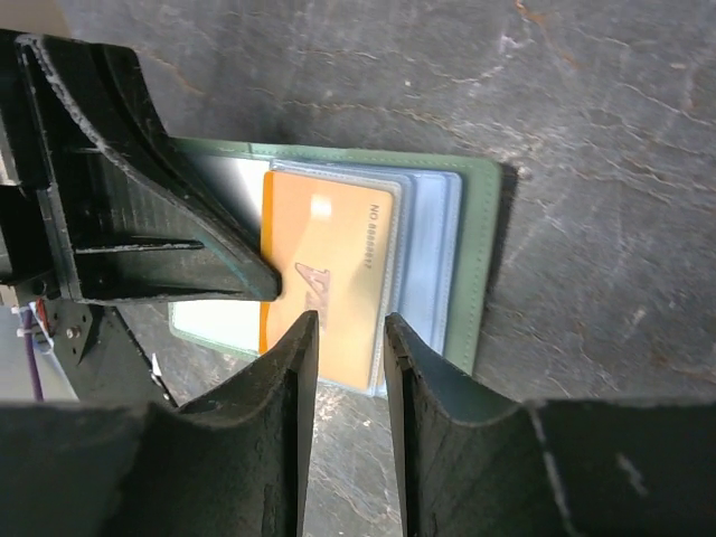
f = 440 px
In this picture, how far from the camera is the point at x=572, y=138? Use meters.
0.140 m
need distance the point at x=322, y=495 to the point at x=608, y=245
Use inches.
7.1 in
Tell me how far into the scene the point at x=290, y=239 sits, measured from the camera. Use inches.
7.0 in
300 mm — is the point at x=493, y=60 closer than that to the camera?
yep
